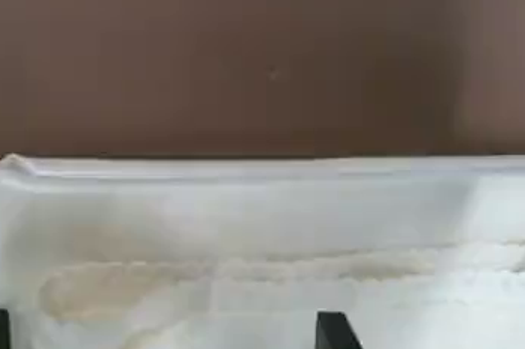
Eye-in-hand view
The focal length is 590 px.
Along the viewing direction, how far away is the fabric at x=166, y=345?
(A) 38 millimeters (B) 164 millimeters (C) 78 millimeters

B

